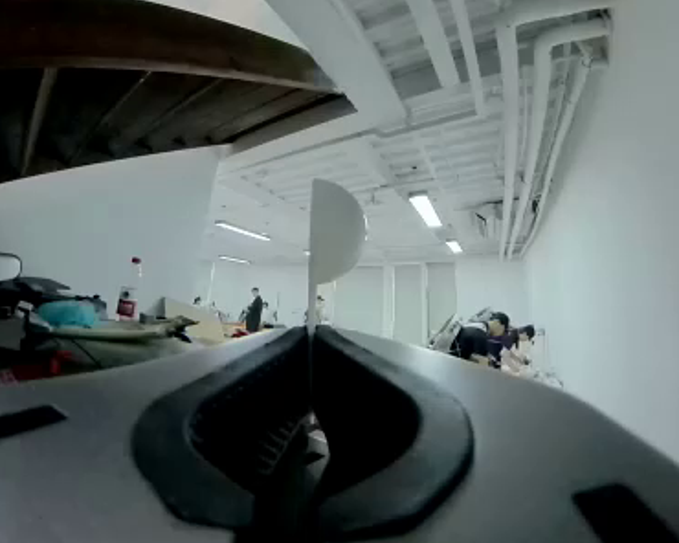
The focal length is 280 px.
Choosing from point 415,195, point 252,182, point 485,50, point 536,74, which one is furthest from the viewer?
point 252,182

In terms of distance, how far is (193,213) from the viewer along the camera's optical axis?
1.978 meters

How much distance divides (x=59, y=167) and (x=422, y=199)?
9.309 feet

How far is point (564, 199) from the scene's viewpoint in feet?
6.891

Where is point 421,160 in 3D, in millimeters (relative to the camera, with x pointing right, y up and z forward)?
(819, 1051, 2520)

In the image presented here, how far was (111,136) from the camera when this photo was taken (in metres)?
1.066

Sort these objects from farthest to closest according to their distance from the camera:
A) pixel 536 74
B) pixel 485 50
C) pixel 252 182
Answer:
pixel 252 182 → pixel 485 50 → pixel 536 74

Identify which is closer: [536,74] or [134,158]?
[536,74]

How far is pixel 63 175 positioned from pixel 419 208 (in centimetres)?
299.2

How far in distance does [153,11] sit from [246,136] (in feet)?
5.541

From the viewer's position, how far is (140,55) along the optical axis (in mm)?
417

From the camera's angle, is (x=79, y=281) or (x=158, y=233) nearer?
(x=79, y=281)

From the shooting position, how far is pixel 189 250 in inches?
78.21

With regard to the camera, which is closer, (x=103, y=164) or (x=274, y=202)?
(x=103, y=164)

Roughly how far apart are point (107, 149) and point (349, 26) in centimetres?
151.2

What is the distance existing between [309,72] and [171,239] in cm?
152.0

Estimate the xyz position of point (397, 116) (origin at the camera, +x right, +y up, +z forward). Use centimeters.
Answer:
(37.4, 93.0, 150.9)

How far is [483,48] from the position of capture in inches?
45.50

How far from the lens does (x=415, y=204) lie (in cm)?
275.1

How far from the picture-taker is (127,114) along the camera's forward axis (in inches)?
35.32

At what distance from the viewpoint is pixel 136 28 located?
1.267 feet

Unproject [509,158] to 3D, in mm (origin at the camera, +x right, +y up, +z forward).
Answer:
(1260, 753, 1756)

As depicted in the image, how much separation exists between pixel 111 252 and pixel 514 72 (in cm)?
243.6
